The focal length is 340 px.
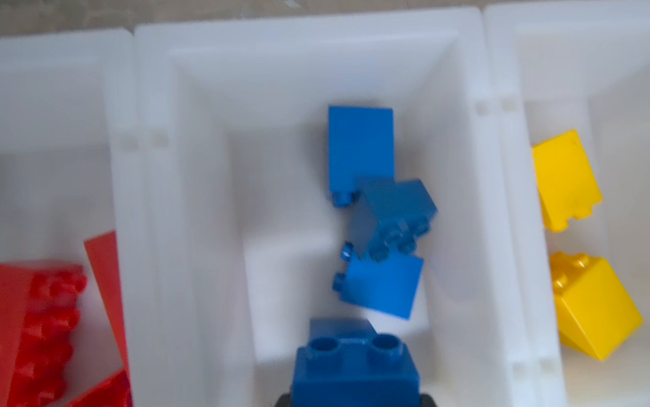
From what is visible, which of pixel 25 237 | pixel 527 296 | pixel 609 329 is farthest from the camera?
pixel 25 237

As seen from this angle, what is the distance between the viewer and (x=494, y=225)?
116 mm

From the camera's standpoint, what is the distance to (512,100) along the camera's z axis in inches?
4.60

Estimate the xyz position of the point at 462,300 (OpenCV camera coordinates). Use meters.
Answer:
(0.059, 0.039, 0.138)

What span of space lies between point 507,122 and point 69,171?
209 mm

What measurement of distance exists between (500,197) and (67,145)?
20.7 centimetres

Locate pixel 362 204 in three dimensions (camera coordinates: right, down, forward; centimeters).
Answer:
(1.9, 0.1, 16.2)

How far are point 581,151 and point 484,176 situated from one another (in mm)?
85

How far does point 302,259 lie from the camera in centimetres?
18.5

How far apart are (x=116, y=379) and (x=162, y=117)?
0.119m

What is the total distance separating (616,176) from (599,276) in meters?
0.075

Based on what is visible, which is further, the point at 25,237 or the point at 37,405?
the point at 25,237

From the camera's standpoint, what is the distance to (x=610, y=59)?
0.506 ft

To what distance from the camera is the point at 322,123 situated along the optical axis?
0.622ft

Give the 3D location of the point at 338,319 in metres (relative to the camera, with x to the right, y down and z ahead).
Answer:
(0.008, 0.058, 0.177)

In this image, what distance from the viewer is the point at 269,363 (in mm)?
178

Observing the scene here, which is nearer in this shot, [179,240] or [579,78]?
[179,240]

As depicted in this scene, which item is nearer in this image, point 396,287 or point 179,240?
point 179,240

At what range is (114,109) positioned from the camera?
0.118 m

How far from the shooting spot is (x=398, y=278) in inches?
6.81

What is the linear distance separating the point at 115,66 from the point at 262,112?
67 millimetres

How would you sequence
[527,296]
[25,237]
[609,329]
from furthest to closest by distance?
[25,237]
[609,329]
[527,296]

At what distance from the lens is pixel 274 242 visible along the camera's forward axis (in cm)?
18.5
